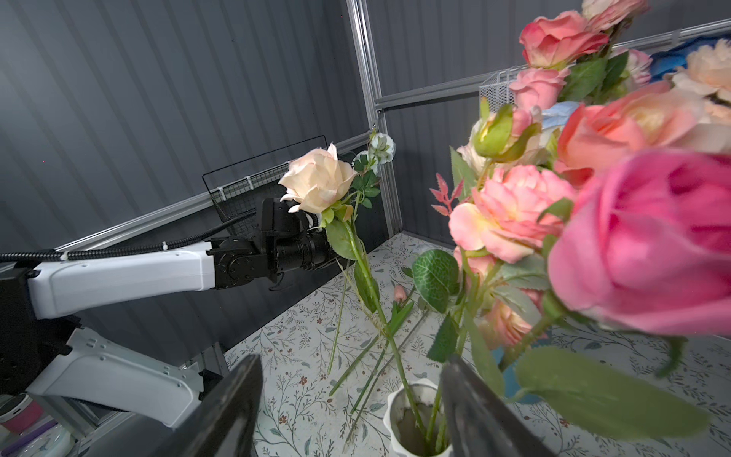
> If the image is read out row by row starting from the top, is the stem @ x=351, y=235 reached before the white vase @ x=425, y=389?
yes
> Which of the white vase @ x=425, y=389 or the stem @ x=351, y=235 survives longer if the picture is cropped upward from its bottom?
the stem
